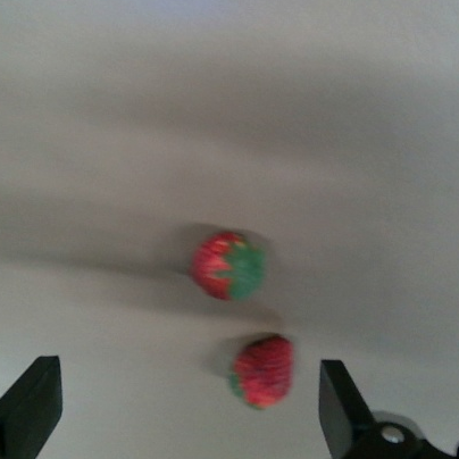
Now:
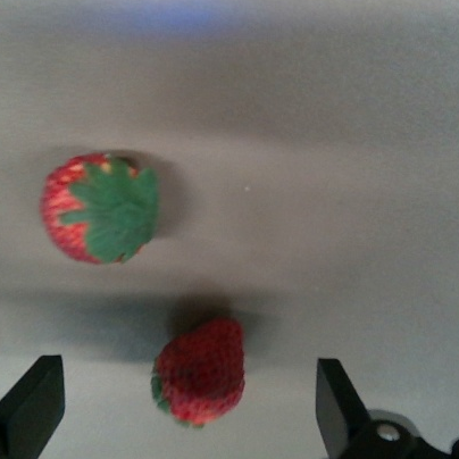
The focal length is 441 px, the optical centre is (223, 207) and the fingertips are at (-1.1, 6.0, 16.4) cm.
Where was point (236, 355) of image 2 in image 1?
[288, 361]
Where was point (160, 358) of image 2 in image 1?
[234, 362]
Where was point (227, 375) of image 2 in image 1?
[282, 375]
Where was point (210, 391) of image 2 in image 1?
[272, 385]
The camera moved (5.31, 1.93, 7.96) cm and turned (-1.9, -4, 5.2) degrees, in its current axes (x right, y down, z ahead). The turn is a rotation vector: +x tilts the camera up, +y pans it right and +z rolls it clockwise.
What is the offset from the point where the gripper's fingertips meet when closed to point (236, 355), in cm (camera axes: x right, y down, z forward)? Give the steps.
Match in image 1: (288, 361)
Lens distortion: small
With the camera's turn undone = (288, 361) rotated by (1.9, 4, -5.2) degrees = (332, 339)
Shift in x = 332 - 236 = 96 px
Pixels from centre = 332 - 223 = 109 px
Depth = (focal length × move right - pixels from centre × move ahead) / shift = (441 × 5.31 - 109 × 7.96) / 96 = (2341.71 - 867.64) / 96 = 1474.07 / 96 = 15.4 cm
Right of the camera = (x - centre x) × depth / focal length = (236 - 223) × 15.4 / 441 = 0.5 cm
Down from the camera = (y - centre y) × depth / focal length = (355 - 207) × 15.4 / 441 = 5.2 cm
From the fingertips = (right, down, depth) - fingertips = (0.5, 5.2, 15.4) - (-1.1, 6.0, 16.4) = (1.6, -0.8, -1.0) cm
If I closed now, would that point be between the fingertips? yes
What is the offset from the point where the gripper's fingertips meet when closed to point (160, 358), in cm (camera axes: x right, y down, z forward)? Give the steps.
Match in image 1: (234, 362)
Lens distortion: small
With the camera's turn undone = (234, 362) rotated by (1.9, 4, -5.2) degrees = (278, 344)
Shift in x = 278 - 160 = 118 px
Pixels from centre = 278 - 223 = 55 px
Depth = (focal length × move right - pixels from centre × move ahead) / shift = (441 × 5.31 - 55 × 7.96) / 118 = (2341.71 - 437.8) / 118 = 1903.91 / 118 = 16.1 cm
Right of the camera = (x - centre x) × depth / focal length = (160 - 223) × 16.1 / 441 = -2.3 cm
Down from the camera = (y - centre y) × depth / focal length = (358 - 207) × 16.1 / 441 = 5.5 cm
From the fingertips = (right, down, depth) - fingertips = (-2.3, 5.5, 16.1) - (-1.1, 6.0, 16.4) = (-1.2, -0.5, -0.3) cm
If I closed now, would that point be between the fingertips? yes
